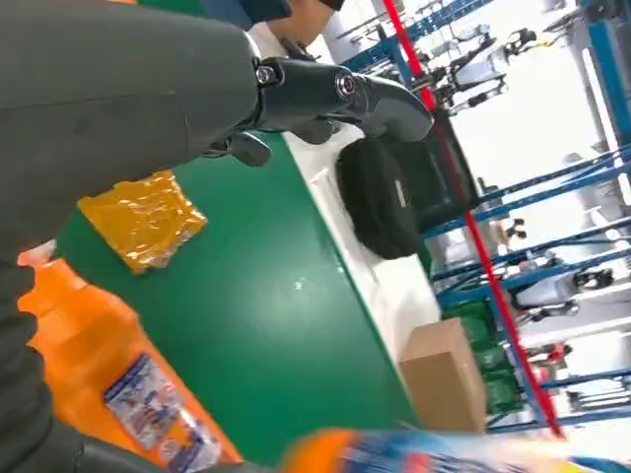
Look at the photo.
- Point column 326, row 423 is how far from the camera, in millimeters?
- Point column 326, row 423 appears at a camera distance of 566 mm.
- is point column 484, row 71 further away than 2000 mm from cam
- yes
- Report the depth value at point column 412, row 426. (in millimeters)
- The range from the camera to point column 412, row 426 is 820 mm.
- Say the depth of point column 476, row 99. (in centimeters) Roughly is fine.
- The camera is separated from point column 476, row 99 by 324 cm.
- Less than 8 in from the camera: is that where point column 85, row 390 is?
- no
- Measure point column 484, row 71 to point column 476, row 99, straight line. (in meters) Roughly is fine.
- Taking depth into account, point column 484, row 71 and point column 476, row 99 are 0.21 m apart.
